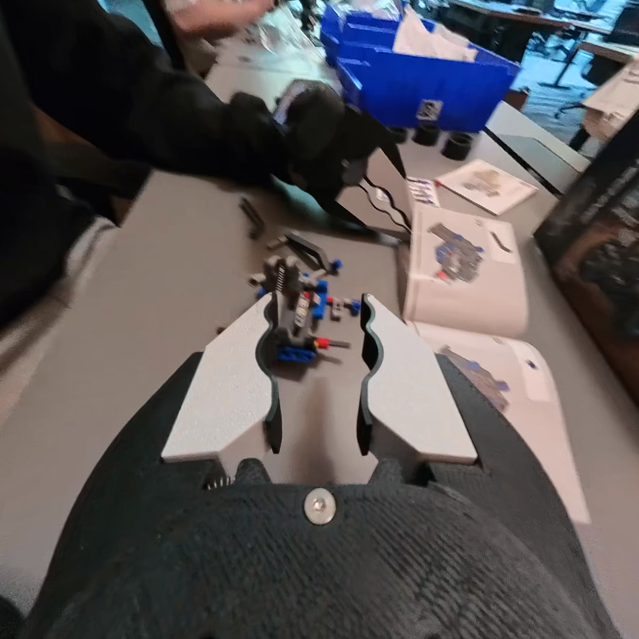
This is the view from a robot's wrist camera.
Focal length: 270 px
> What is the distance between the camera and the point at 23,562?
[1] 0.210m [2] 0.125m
2
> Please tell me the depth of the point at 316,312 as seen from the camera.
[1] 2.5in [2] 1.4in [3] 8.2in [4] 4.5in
3
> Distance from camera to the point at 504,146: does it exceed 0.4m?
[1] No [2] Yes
2
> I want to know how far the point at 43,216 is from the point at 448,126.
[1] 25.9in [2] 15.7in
1
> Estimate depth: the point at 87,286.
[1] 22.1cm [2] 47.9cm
1
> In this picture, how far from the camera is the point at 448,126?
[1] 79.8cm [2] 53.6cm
2
